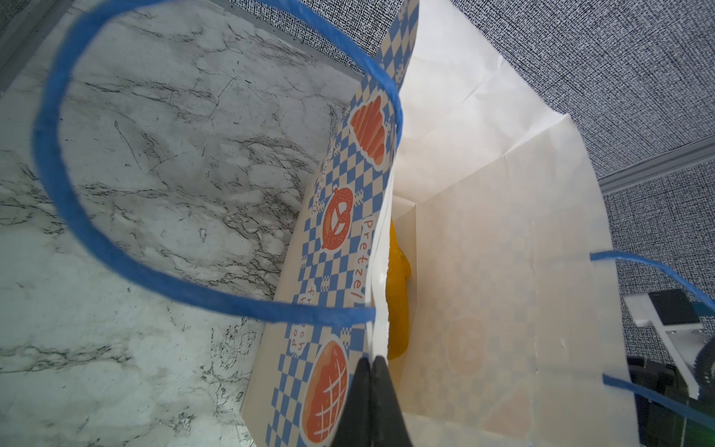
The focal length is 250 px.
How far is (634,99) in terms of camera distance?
1.661ft

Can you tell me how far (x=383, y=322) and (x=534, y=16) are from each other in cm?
54.2

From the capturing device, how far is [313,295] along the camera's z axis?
14.4 cm

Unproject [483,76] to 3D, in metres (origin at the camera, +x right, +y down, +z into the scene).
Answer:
(0.079, -0.094, 0.167)

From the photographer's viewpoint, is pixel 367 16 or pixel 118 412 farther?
pixel 367 16

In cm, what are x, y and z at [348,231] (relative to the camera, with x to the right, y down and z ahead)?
(-0.9, 0.2, 12.8)

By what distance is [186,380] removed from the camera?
0.834 ft

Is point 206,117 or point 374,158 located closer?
point 374,158

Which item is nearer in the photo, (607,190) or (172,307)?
(172,307)

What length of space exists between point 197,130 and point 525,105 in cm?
35.9

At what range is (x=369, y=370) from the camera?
0.275 ft

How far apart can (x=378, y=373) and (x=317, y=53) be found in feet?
1.640

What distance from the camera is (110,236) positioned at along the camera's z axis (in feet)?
0.838

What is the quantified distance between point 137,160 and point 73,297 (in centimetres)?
14.0

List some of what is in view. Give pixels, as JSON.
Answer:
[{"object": "long loaf", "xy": [399, 294]}]

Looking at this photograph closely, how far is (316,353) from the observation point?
0.124 m

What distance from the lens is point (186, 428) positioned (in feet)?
0.805

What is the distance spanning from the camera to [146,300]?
0.838ft
